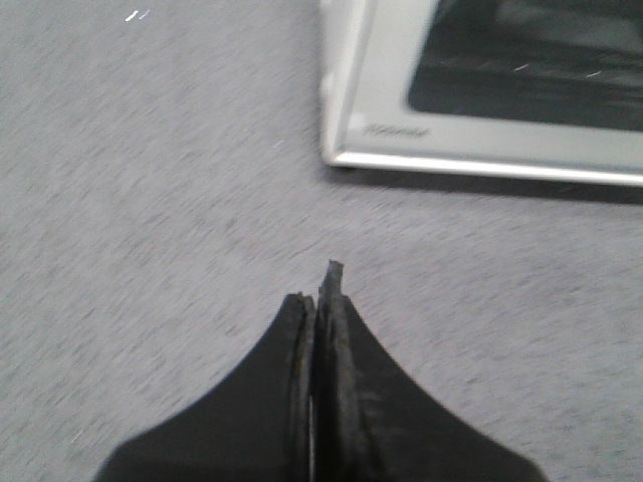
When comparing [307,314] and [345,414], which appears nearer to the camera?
[345,414]

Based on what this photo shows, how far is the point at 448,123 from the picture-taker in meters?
0.315

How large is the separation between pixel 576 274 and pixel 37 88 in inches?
16.61

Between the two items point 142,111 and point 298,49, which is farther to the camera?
point 298,49

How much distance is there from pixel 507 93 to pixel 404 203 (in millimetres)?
99

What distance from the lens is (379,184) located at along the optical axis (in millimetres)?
364

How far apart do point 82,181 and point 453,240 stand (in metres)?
0.254

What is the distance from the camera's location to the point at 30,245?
0.295 meters

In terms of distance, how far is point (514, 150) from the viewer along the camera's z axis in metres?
0.334

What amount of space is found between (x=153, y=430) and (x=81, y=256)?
0.263 meters

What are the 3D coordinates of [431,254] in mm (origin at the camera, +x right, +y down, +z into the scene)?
(72, 24, 325)

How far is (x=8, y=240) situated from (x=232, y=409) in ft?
0.939

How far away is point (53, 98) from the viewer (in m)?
0.388

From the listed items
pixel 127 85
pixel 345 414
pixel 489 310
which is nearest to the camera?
pixel 345 414

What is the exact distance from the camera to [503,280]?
317 mm

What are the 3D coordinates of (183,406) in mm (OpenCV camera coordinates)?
(-71, 95, 252)

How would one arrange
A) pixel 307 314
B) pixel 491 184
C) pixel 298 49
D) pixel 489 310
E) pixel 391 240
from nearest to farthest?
pixel 307 314 < pixel 489 310 < pixel 391 240 < pixel 491 184 < pixel 298 49

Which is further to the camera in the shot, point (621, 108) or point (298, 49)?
point (298, 49)

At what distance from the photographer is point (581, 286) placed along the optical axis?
1.055 ft

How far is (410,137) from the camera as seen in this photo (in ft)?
1.060

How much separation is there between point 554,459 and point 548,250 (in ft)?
0.461

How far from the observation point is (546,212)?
1.194ft

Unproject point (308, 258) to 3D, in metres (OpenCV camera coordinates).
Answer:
(-0.008, 0.025, 0.312)
